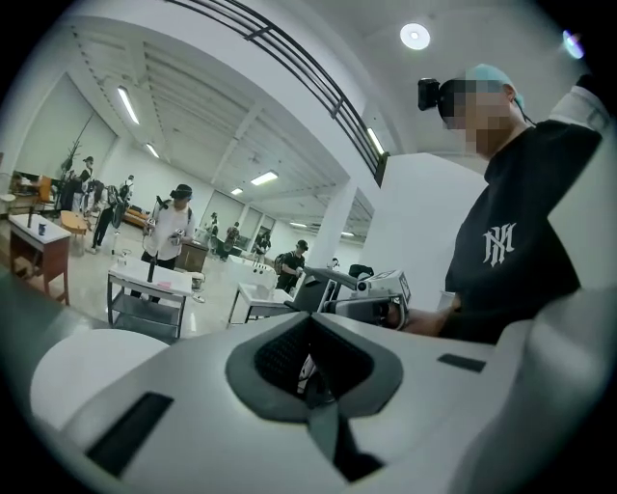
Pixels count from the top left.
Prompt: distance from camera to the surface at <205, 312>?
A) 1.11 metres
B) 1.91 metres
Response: B) 1.91 metres

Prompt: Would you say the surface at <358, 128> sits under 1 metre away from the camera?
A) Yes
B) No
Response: B) No

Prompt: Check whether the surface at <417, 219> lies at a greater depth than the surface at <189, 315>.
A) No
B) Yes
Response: B) Yes

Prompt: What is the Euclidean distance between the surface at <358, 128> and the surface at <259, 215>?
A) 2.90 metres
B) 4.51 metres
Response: B) 4.51 metres

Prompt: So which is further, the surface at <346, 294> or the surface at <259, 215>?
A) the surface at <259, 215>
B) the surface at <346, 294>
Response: A) the surface at <259, 215>

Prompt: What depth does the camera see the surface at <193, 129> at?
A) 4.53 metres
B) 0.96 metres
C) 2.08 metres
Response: C) 2.08 metres

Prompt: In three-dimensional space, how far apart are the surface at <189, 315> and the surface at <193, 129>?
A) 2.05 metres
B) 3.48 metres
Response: B) 3.48 metres

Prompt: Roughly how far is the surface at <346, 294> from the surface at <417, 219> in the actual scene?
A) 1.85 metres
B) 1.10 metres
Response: A) 1.85 metres

